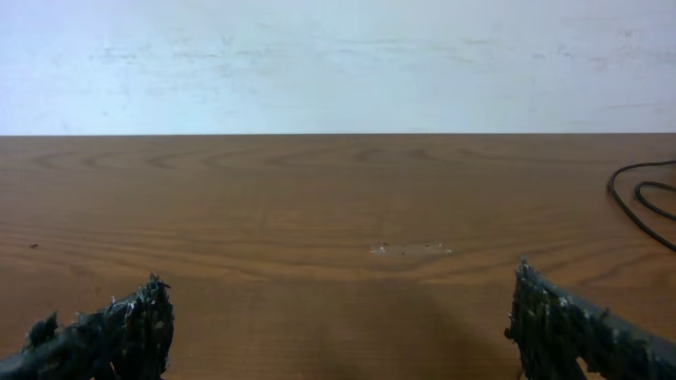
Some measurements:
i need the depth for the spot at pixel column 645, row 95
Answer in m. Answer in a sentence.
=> The camera sees the spot at pixel column 645, row 95 at a depth of 0.557 m.
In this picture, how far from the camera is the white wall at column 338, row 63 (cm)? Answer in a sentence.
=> Along the camera's viewing axis, the white wall at column 338, row 63 is 55.6 cm out.
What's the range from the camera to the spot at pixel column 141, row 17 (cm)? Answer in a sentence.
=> The camera is separated from the spot at pixel column 141, row 17 by 53.5 cm.
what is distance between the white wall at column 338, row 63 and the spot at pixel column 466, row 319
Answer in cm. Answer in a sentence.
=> The distance of the white wall at column 338, row 63 from the spot at pixel column 466, row 319 is about 42.7 cm.
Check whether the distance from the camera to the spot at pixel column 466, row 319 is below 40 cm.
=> Yes
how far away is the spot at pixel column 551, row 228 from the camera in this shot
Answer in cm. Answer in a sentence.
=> The spot at pixel column 551, row 228 appears at a camera distance of 37.1 cm.
